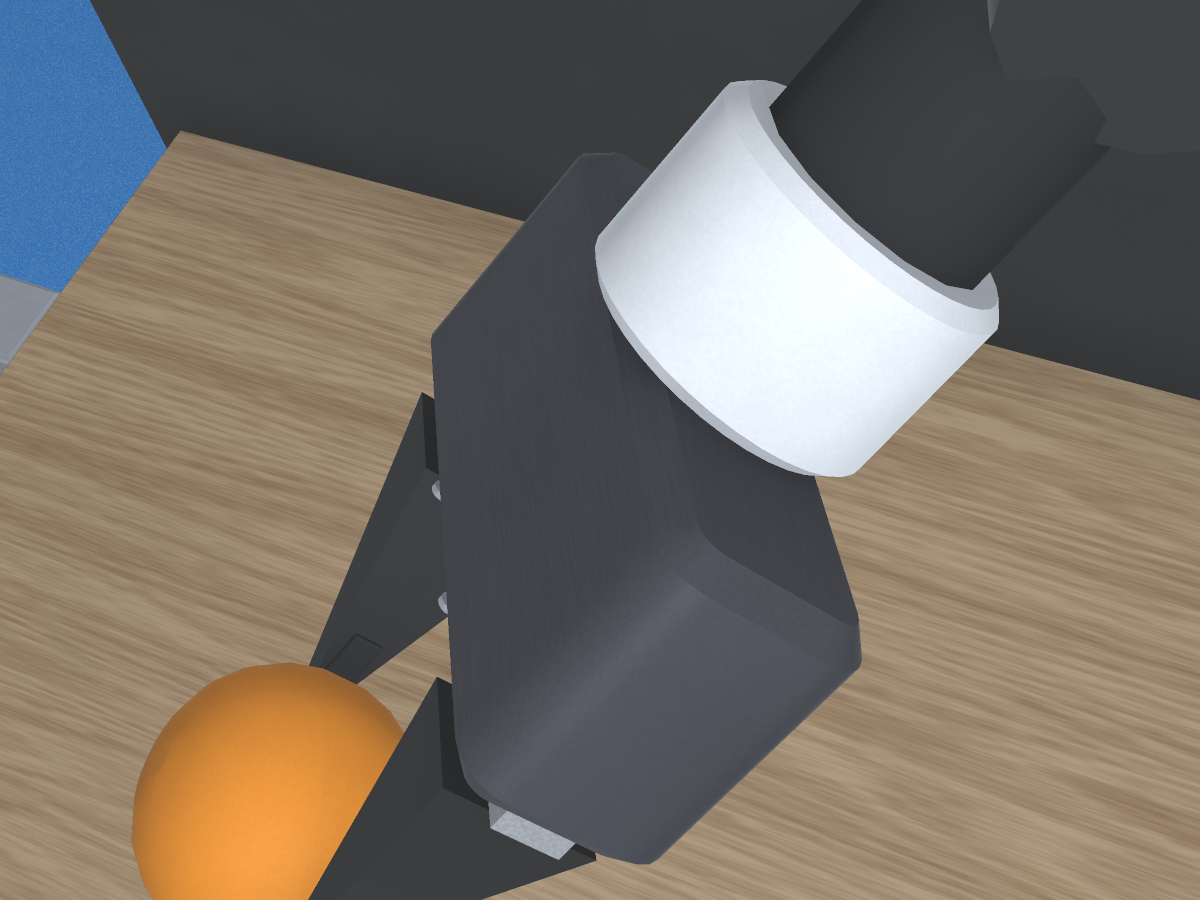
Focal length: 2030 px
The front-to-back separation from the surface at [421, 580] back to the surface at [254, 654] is 16.6 cm.
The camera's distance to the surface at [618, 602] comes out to 30.6 cm.
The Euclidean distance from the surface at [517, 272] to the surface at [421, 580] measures 6.9 cm.
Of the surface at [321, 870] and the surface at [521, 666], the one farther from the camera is the surface at [321, 870].
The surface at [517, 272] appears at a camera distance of 40.0 cm.
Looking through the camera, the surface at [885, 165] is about 31.9 cm away.
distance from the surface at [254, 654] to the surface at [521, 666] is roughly 28.5 cm
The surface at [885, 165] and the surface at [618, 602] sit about 8.1 cm from each other.
